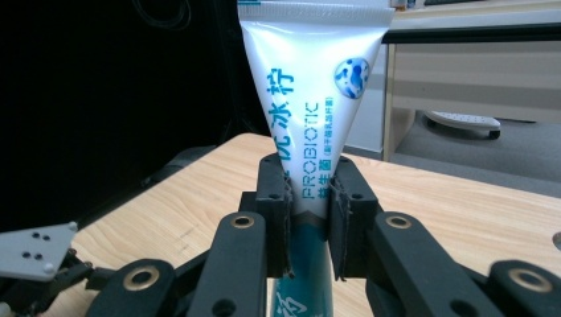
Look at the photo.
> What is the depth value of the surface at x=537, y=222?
About 0.33 m.
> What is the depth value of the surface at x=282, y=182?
About 0.08 m.
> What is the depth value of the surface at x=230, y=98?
About 1.52 m.
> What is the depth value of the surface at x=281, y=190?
About 0.08 m.
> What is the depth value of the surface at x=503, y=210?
About 0.35 m.
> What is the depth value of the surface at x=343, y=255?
About 0.08 m.
